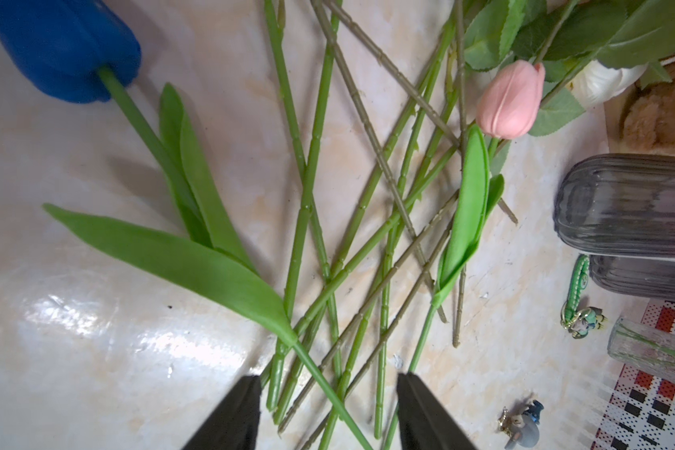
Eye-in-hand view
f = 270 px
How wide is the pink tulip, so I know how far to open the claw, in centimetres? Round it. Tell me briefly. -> The real-world width of the pink tulip is close to 3 centimeters.
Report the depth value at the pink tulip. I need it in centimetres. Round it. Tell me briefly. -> From where the picture was taken, the pink tulip is about 16 centimeters away.
